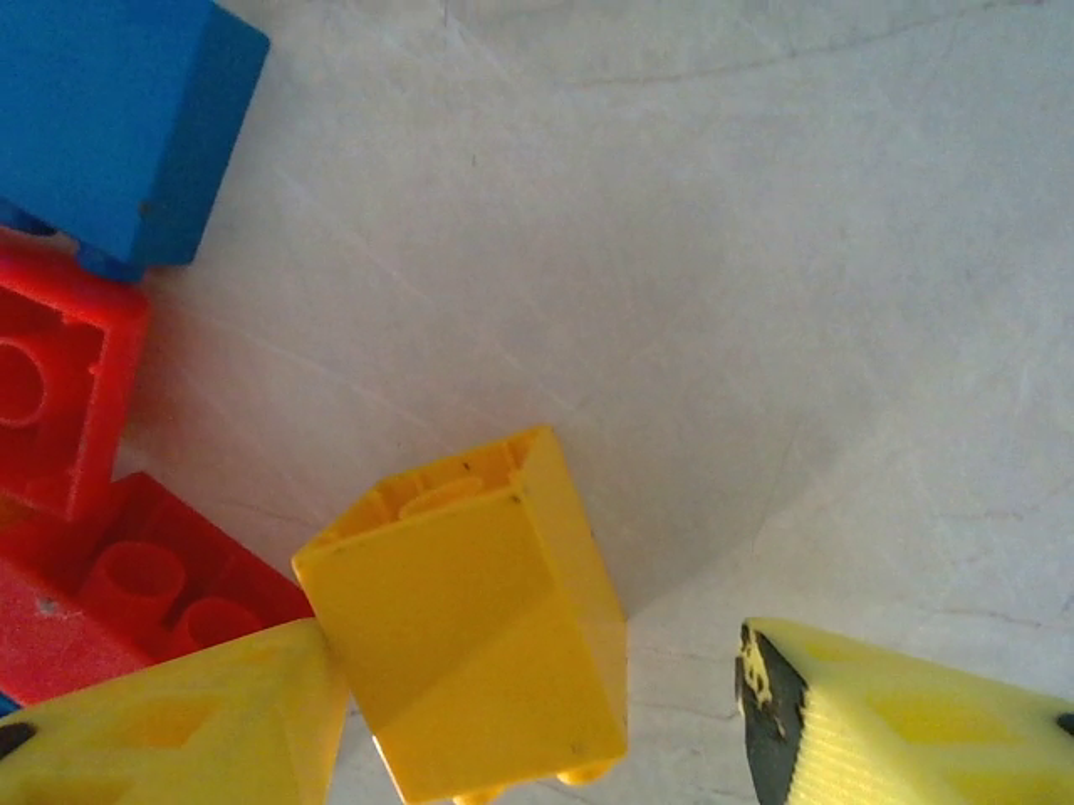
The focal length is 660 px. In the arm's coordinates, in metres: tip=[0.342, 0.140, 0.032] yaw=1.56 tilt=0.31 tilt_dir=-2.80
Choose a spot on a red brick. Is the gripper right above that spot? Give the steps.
Red brick: at (101, 604)
Where the gripper would land: (539, 653)
Gap right in the image: about -0.061 m
Gap up in the image: about 0.007 m
Image right, in the arm's axes = (cos(yaw), sin(yaw)) = (cos(1.56), sin(1.56)) = (0.011, 1.000)
Image up, in the arm's axes = (-sin(yaw), cos(yaw)) = (-1.000, 0.011)
Move = gap right * image right + gap up * image up = -0.061 * (0.011, 1.000) + 0.007 * (-1.000, 0.011) = (-0.008, -0.061) m
New position = tip + move = (0.342, 0.140) + (-0.008, -0.061) = (0.334, 0.079) m
Distance to move = sqrt((-0.008)^2 + (-0.061)^2) = 0.062 m
Lined up (within 0.02 m)? 0.062 >= 0.02, so no
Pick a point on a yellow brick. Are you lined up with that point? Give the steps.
Yellow brick: at (470, 629)
Where the gripper would land: (539, 653)
Gap right in the image: about -0.007 m
Gap up in the image: about 0.009 m
Image right, in the arm's axes = (cos(yaw), sin(yaw)) = (cos(1.56), sin(1.56)) = (0.011, 1.000)
Image up, in the arm's axes = (-sin(yaw), cos(yaw)) = (-1.000, 0.011)
Move = gap right * image right + gap up * image up = -0.007 * (0.011, 1.000) + 0.009 * (-1.000, 0.011) = (-0.009, -0.007) m
New position = tip + move = (0.342, 0.140) + (-0.009, -0.007) = (0.333, 0.133) m
Distance to move = sqrt((-0.009)^2 + (-0.007)^2) = 0.011 m
Lined up (within 0.02 m)? 0.011 < 0.02, so yes
